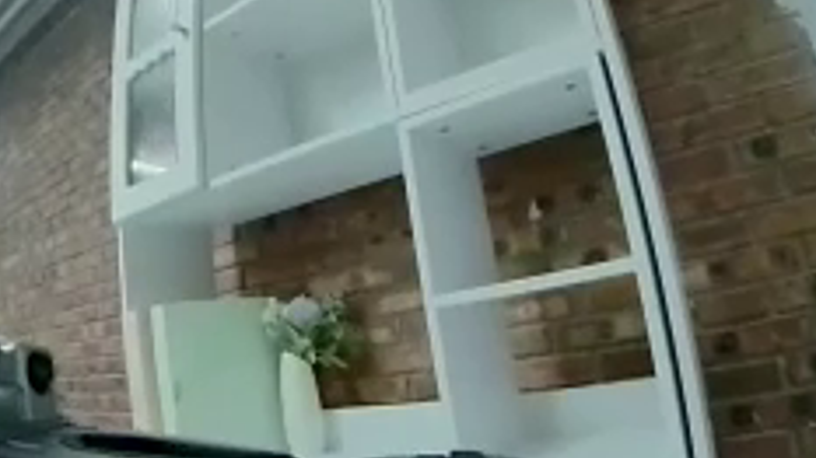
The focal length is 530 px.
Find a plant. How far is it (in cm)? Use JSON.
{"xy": [309, 330], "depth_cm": 97.2}
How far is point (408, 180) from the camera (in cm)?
70.1
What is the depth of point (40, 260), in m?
1.75
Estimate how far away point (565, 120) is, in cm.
79.9
